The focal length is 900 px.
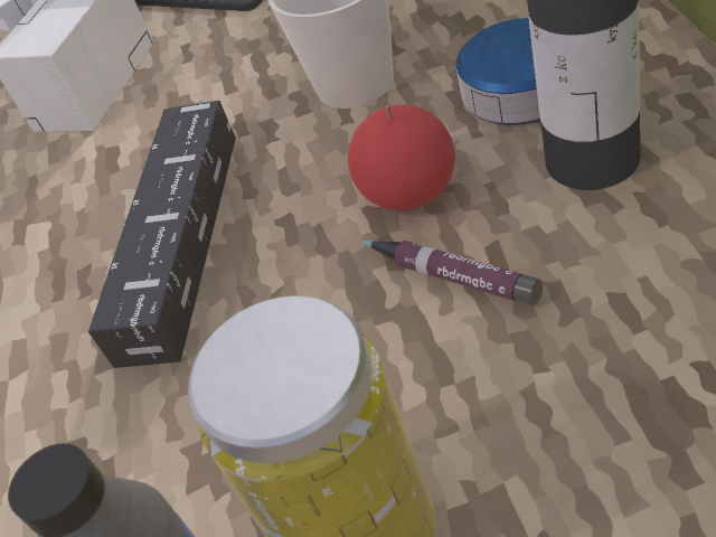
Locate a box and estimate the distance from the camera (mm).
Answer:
(165,239), 572 mm

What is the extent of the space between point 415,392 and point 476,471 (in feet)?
0.20

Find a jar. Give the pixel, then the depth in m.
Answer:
(308, 424), 0.318 m

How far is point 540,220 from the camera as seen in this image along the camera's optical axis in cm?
55.9

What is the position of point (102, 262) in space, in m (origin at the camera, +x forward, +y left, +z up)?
(0.631, 0.179, 0.004)

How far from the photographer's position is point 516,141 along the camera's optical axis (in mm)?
614

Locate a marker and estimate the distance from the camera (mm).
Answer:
(462, 271), 526 mm

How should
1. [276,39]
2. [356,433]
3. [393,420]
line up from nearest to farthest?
[356,433]
[393,420]
[276,39]

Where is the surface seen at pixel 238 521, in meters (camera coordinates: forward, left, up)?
(0.465, 0.062, -0.131)

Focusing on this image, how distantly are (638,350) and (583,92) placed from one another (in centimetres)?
14.9

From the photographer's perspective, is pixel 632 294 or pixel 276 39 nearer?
pixel 632 294

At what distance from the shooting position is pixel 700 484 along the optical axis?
0.42 meters

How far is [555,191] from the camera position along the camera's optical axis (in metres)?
0.57

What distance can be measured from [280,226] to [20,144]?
284 millimetres

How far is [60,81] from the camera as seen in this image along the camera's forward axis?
2.333ft

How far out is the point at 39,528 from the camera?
1.015 ft

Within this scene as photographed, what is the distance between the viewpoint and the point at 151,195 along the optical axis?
1.990 ft

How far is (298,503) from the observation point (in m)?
0.34

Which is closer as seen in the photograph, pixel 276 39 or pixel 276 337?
pixel 276 337

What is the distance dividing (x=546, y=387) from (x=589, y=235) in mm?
112
